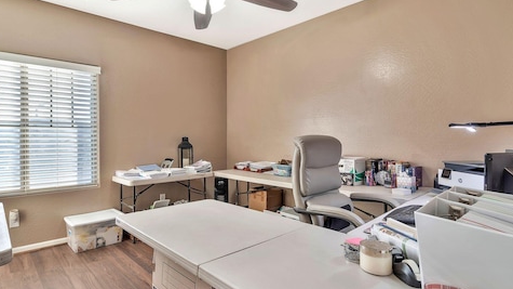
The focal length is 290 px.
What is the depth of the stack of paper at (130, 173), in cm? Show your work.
Endpoints: (114, 174), (140, 173)
True size ≈ 30.3 cm
Size in the image = sqrt((140 - 114)^2 + (174 - 173)^2) = 26 px
Depth = focal length * true size / size in the image = 290 * 30.3 / 26 = 338.0 cm
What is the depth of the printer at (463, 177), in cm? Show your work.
Endpoints: (437, 174), (484, 176)
True size ≈ 33.9 cm
Size in the image = sqrt((484 - 437)^2 + (176 - 174)^2) = 47 px
Depth = focal length * true size / size in the image = 290 * 33.9 / 47 = 209.2 cm
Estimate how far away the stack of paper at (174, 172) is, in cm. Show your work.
Endpoints: (162, 171), (186, 170)
True size ≈ 30.3 cm
Size in the image = sqrt((186 - 162)^2 + (171 - 170)^2) = 24 px
Depth = focal length * true size / size in the image = 290 * 30.3 / 24 = 366.1 cm
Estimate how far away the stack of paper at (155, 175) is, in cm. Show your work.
Endpoints: (141, 175), (169, 173)
True size ≈ 31.9 cm
Size in the image = sqrt((169 - 141)^2 + (175 - 173)^2) = 28 px
Depth = focal length * true size / size in the image = 290 * 31.9 / 28 = 330.4 cm
